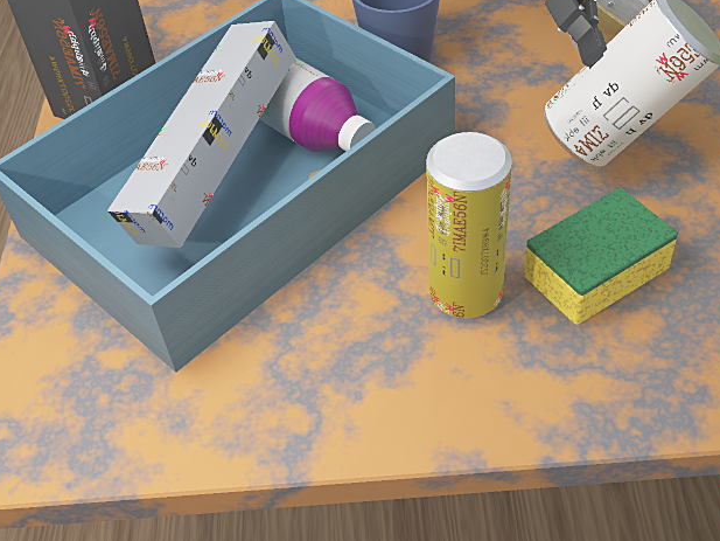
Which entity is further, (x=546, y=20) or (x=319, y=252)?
(x=546, y=20)

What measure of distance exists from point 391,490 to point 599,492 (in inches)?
31.66

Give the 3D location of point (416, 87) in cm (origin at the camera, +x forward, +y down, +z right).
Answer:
(77.5, -14.9, 4.6)

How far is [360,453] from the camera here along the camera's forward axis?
614mm

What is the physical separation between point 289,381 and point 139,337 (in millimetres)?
116

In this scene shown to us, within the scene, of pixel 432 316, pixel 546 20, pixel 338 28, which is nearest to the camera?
pixel 432 316

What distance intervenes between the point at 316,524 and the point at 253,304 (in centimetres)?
71.8

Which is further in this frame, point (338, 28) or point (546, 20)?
point (546, 20)

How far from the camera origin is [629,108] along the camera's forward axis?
68.4 cm

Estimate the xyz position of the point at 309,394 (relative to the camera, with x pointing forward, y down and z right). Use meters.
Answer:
(0.646, 0.084, -0.034)

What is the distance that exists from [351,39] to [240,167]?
0.467 ft

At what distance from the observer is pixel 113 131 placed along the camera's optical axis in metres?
0.77

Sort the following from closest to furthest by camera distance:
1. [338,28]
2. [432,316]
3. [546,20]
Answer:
[432,316] < [338,28] < [546,20]

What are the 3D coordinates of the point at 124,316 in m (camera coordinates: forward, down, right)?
(0.675, 0.032, -0.167)

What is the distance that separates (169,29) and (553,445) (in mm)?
571

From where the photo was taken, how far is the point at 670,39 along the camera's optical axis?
25.66 inches

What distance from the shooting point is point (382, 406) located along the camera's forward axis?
25.05 inches

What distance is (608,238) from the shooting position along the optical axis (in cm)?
66.8

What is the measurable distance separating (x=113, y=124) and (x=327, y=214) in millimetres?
201

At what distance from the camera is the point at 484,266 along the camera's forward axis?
0.64 meters

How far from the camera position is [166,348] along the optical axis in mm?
646

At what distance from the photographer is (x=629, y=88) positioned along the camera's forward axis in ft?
2.22

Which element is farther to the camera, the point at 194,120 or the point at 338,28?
the point at 338,28
